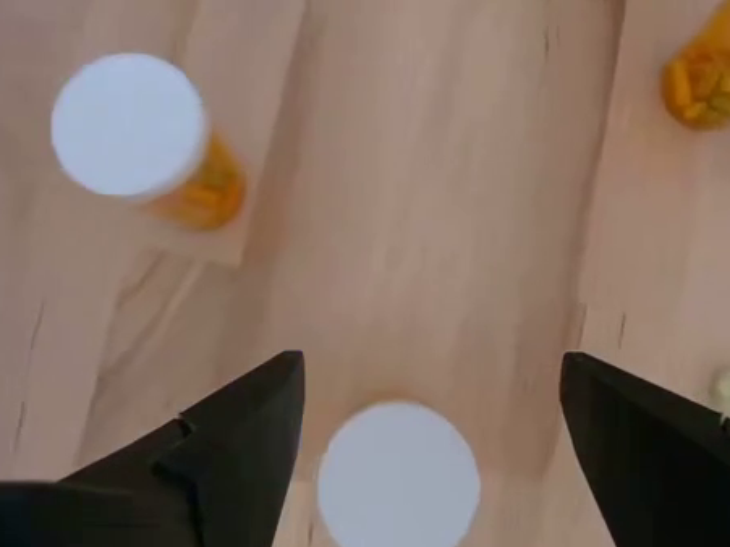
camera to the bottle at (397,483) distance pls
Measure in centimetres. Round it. approximately 14 cm
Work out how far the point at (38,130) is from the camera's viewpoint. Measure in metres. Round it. approximately 0.23 m
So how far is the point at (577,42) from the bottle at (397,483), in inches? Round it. approximately 8 in
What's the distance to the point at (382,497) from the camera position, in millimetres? approximately 138 mm
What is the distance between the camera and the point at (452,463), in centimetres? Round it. approximately 14 cm
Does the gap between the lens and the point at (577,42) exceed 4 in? yes
